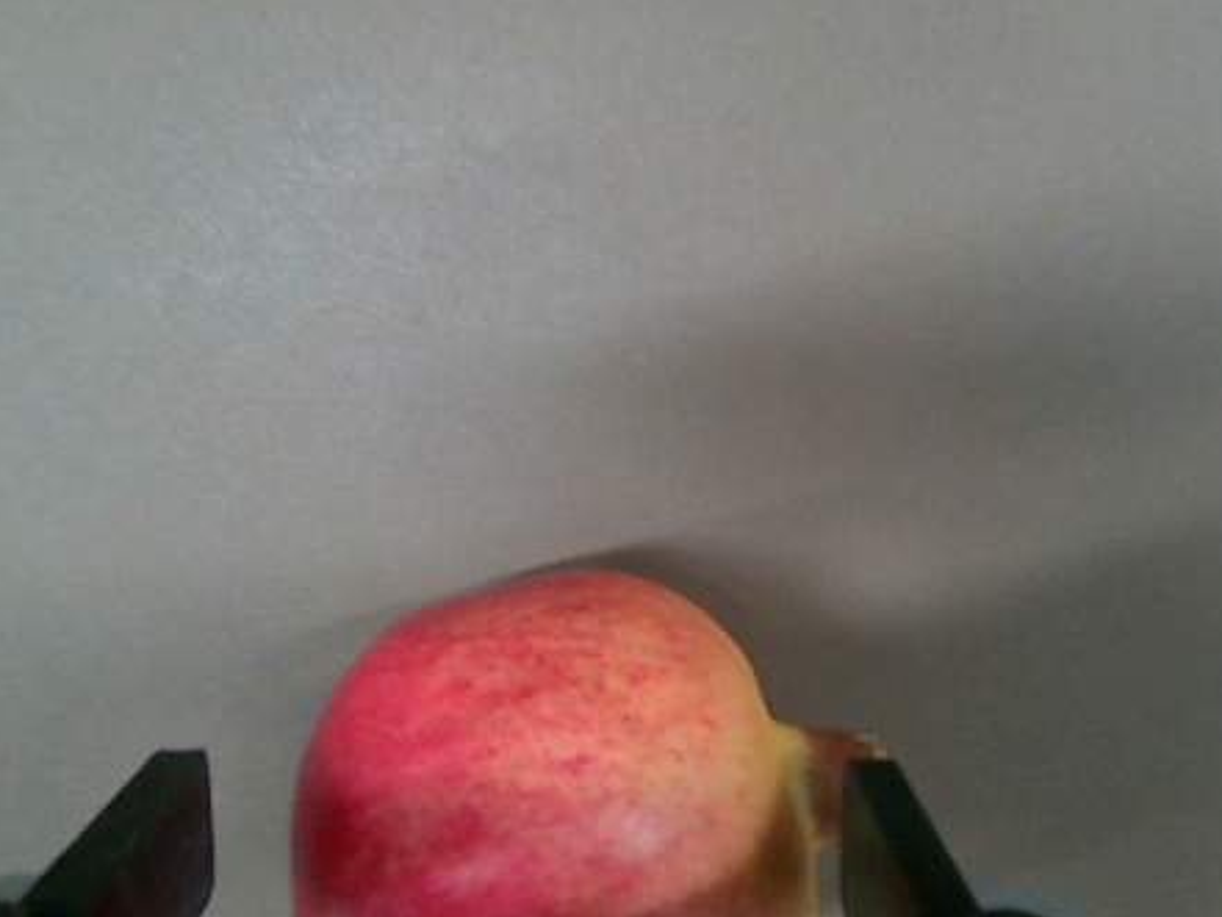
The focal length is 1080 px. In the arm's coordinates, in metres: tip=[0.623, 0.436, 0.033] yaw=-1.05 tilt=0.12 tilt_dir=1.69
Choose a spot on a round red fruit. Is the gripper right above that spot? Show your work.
Round red fruit: pixel (544, 804)
Going straight down, the gripper lands at: (534, 782)
Error right in the image ~ 0.006 m
Error up in the image ~ 0.011 m, after correcting for the viewing angle (in raw pixels, the point is below the landing spot)
Image right, in the arm's axes = (cos(yaw), sin(yaw)) = (cos(-1.05), sin(-1.05)) = (0.498, -0.867)
Image up, in the arm's axes = (-sin(yaw), cos(yaw)) = (0.867, 0.498)
Move = error right * image right + error up * image up = 0.006 * (0.498, -0.867) + 0.011 * (0.867, 0.498) = (0.013, 0.000) m
Target = tip + move = (0.623, 0.436) + (0.013, 0.000) = (0.636, 0.436) m
Distance to move = sqrt(0.013**2 + 0.000**2) = 0.013 m
Lined up (within 0.02 m)? 0.013 < 0.02, so yes
